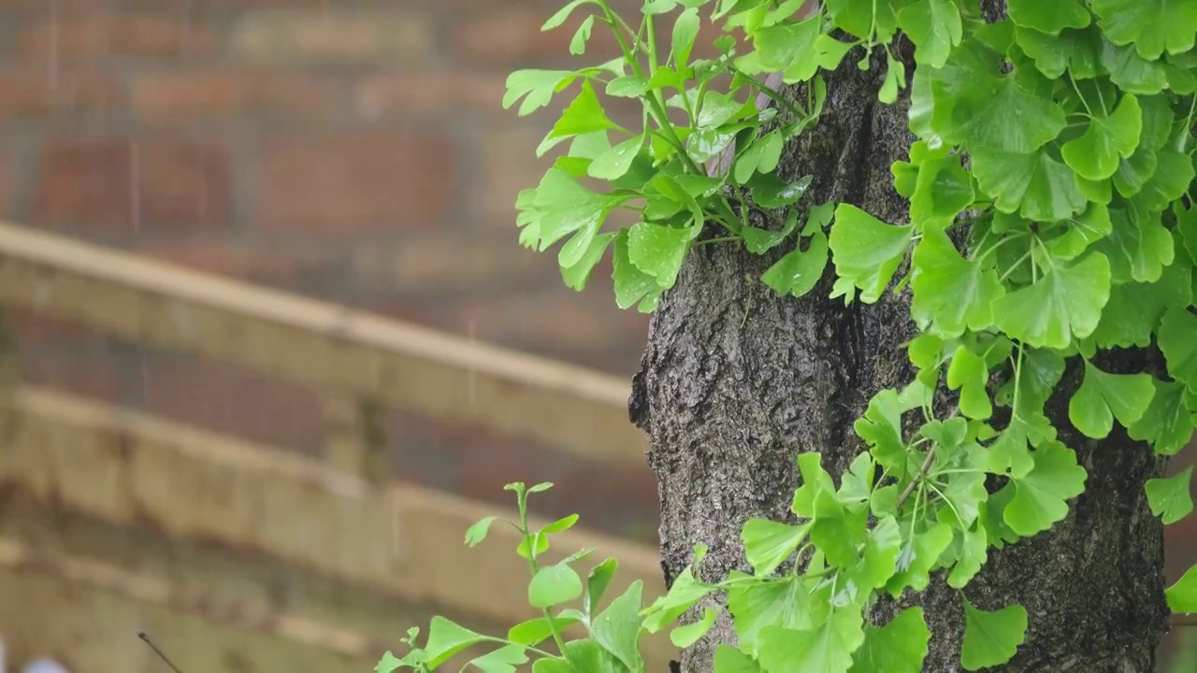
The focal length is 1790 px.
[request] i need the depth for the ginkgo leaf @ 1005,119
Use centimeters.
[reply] approx. 87cm
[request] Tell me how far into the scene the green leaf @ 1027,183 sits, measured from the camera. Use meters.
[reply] approx. 0.87m
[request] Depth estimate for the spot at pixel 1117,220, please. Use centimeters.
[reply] approx. 89cm
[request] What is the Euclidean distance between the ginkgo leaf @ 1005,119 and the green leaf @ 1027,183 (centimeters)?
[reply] approx. 3cm
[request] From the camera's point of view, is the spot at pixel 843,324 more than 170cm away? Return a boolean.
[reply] false
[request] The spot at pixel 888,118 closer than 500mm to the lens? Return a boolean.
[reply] false
